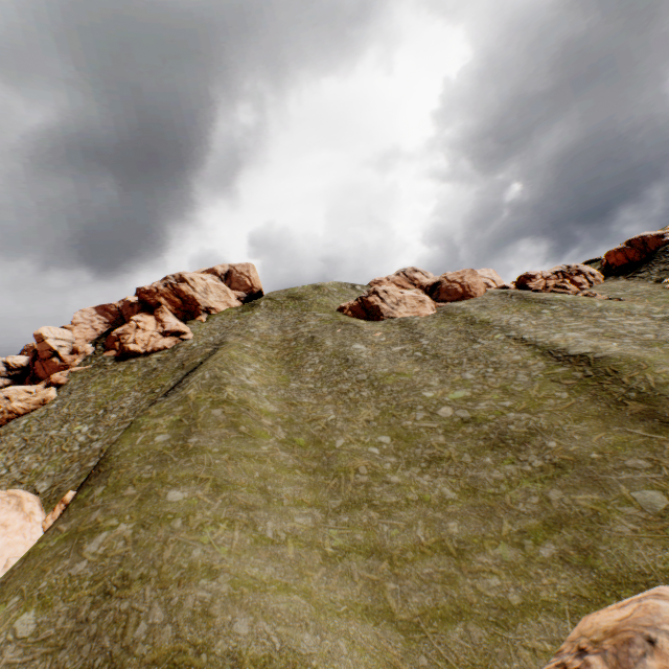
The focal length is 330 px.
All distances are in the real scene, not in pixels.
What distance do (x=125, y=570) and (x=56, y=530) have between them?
759cm

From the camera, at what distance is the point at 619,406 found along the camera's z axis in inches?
856

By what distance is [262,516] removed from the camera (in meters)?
18.2

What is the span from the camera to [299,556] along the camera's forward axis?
1595 centimetres

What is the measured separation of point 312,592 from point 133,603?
7.16 meters

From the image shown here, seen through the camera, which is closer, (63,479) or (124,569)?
(124,569)

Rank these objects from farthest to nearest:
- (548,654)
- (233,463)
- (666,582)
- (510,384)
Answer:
1. (510,384)
2. (233,463)
3. (666,582)
4. (548,654)

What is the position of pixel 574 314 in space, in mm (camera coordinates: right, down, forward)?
(27567, -2342, 38438)

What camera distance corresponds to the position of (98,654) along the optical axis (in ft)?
39.2

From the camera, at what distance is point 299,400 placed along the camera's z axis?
32969mm

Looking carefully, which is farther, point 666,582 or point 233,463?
point 233,463

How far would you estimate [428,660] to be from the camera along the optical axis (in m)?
11.9

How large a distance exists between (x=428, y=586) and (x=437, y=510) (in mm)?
4516

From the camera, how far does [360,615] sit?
13438 mm

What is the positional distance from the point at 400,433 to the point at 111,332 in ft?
207

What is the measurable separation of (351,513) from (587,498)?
1210 centimetres

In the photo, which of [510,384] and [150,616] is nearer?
[150,616]

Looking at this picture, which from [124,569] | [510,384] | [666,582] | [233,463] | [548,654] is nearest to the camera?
[548,654]

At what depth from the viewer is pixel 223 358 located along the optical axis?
3953 cm

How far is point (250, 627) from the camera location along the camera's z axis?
1201 centimetres

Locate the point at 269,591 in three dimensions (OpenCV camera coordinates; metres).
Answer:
(-2.65, 10.39, 13.55)

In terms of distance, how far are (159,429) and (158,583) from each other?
49.3 ft

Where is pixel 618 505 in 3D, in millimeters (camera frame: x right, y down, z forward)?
(13442, 8095, 15844)
